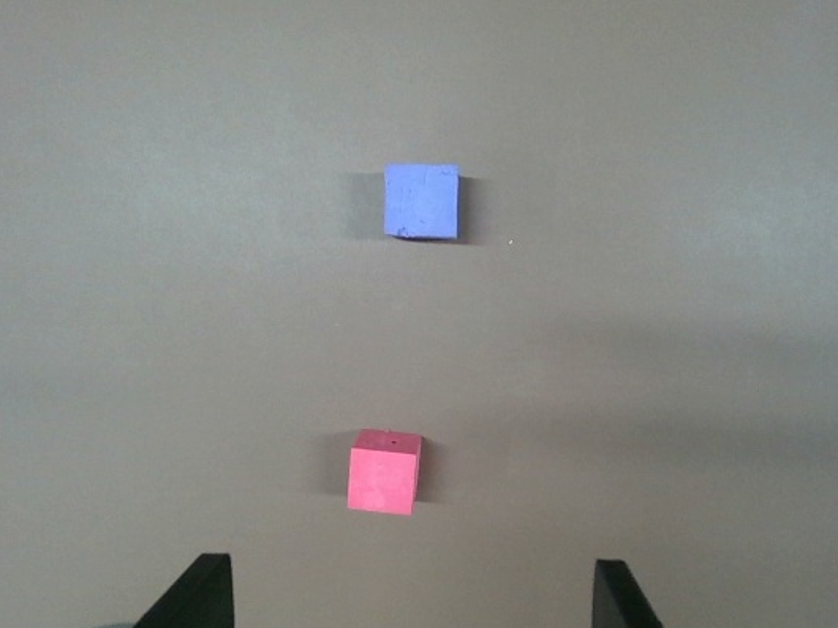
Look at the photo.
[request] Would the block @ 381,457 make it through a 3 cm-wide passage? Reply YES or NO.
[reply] NO.
